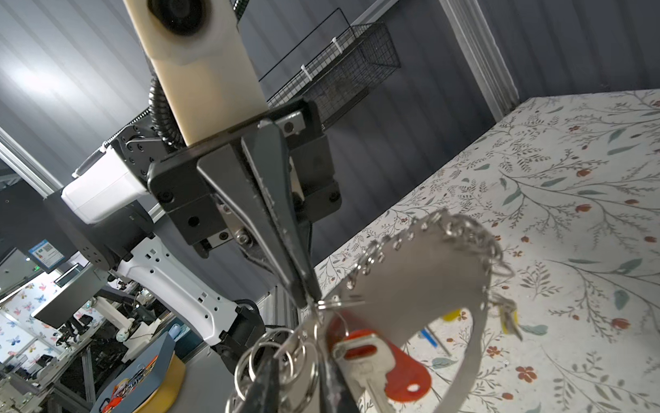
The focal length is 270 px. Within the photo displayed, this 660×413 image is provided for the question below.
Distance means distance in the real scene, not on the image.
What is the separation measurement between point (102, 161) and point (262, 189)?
30.8 cm

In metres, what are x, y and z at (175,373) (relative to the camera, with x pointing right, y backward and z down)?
(-0.424, -0.687, 0.427)

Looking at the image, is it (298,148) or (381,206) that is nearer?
(298,148)

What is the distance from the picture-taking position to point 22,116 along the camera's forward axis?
1.853 ft

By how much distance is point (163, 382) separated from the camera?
640 millimetres

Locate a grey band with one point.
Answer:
(421, 273)

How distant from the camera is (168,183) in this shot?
0.128 meters

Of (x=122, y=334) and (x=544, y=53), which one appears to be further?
(x=122, y=334)

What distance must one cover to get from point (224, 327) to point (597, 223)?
0.533m

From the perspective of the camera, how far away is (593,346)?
28.8 centimetres

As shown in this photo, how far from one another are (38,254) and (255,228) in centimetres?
95.6

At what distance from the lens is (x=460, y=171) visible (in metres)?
0.653

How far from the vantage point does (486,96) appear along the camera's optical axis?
780 mm

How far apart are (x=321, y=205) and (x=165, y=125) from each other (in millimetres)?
103

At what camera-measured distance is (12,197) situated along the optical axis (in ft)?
2.070

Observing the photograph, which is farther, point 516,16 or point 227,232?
point 516,16

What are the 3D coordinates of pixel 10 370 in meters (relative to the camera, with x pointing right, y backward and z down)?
(-2.686, -1.945, 1.292)

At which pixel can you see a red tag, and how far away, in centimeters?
(403, 378), 11.8 centimeters

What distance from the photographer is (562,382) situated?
0.917 ft
